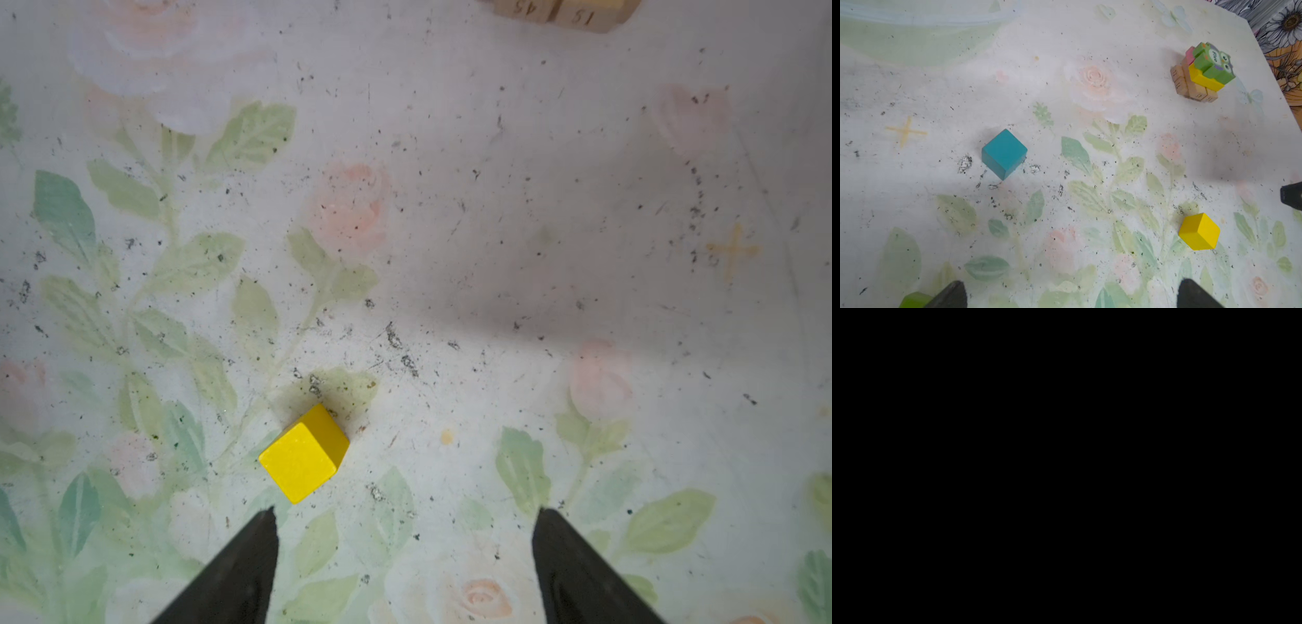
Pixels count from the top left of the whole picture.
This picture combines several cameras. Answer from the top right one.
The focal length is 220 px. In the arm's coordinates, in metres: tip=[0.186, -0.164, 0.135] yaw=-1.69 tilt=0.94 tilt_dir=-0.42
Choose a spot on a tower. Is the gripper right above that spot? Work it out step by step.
Tower: pixel (1201, 72)
Spot straight below the gripper: (1021, 284)
Gap right in the image ≈ 0.262 m
Gap up in the image ≈ 0.288 m
Image right, in the arm's axes = (cos(yaw), sin(yaw)) = (cos(-1.69), sin(-1.69)) = (-0.119, -0.993)
Image up, in the arm's axes = (-sin(yaw), cos(yaw)) = (0.993, -0.119)
Move = gap right · image right + gap up · image up = 0.262 · (-0.119, -0.993) + 0.288 · (0.993, -0.119) = (0.255, -0.294) m
Goal = tip + move = (0.186, -0.164) + (0.255, -0.294) = (0.441, -0.458) m
Distance to move = √(0.255² + (-0.294)²) = 0.389 m
Lined up (within 0.02 m)? 0.389 ≥ 0.02, so no
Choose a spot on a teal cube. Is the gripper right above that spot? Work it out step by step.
Teal cube: pixel (1003, 154)
Spot straight below the gripper: (1021, 284)
Gap right in the image ≈ -0.031 m
Gap up in the image ≈ 0.105 m
Image right, in the arm's axes = (cos(yaw), sin(yaw)) = (cos(-1.69), sin(-1.69)) = (-0.119, -0.993)
Image up, in the arm's axes = (-sin(yaw), cos(yaw)) = (0.993, -0.119)
Move = gap right · image right + gap up · image up = -0.031 · (-0.119, -0.993) + 0.105 · (0.993, -0.119) = (0.108, 0.018) m
Goal = tip + move = (0.186, -0.164) + (0.108, 0.018) = (0.294, -0.146) m
Distance to move = √(0.108² + 0.018²) = 0.109 m
Lined up (within 0.02 m)? 0.109 ≥ 0.02, so no
